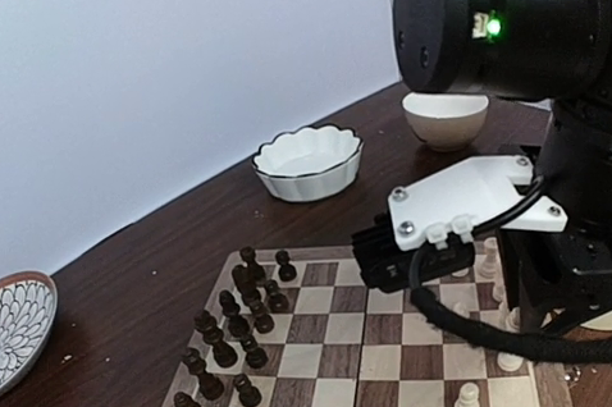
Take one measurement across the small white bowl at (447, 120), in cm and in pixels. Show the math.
True size ≈ 9.7 cm
Edges: (408, 122), (482, 124)
Size in pixels = √((482 - 408)² + (124 - 122)²) = 74 px
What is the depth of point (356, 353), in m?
0.300
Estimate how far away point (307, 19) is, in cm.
67.7
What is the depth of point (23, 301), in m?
0.425
